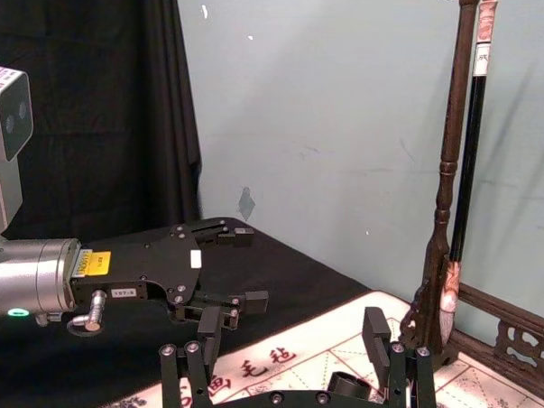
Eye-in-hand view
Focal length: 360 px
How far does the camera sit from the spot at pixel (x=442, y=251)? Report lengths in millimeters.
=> About 288 millimeters from the camera.
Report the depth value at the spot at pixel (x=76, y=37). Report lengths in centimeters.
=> Its depth is about 72.3 centimeters.
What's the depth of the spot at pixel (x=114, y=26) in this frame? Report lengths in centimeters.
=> I'd say 76.4 centimeters.
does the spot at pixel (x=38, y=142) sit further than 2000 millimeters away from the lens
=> no
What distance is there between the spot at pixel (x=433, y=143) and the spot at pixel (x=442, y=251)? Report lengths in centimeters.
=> About 15.1 centimeters, straight-line.
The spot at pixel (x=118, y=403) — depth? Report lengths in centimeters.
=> The camera is 31.5 centimeters from the spot at pixel (x=118, y=403).
